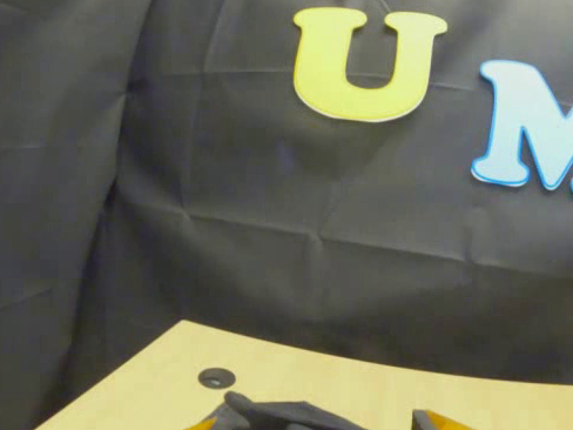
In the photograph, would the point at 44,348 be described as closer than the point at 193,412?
No

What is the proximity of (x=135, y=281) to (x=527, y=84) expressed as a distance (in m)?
1.247

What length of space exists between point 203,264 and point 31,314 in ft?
1.766

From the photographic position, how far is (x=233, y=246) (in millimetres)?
975

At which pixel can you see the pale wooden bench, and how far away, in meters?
(322, 391), 0.543 meters

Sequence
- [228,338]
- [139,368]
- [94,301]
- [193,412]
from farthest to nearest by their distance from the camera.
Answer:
[94,301], [228,338], [139,368], [193,412]

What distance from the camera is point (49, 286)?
2.987ft

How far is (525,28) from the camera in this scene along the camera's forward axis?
2.110ft

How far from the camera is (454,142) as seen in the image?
0.740 m

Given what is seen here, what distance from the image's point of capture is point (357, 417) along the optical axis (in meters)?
0.477

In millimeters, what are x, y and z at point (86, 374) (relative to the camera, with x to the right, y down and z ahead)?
(-695, 578, 1034)

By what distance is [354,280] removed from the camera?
839 mm

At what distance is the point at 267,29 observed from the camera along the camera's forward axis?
0.902m

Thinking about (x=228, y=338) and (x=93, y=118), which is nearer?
(x=228, y=338)

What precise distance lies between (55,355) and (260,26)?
121.7 centimetres

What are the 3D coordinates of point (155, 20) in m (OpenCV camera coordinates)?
(-0.435, -0.728, 1.024)

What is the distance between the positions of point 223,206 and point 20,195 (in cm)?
56.0

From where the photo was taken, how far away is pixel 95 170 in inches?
41.27
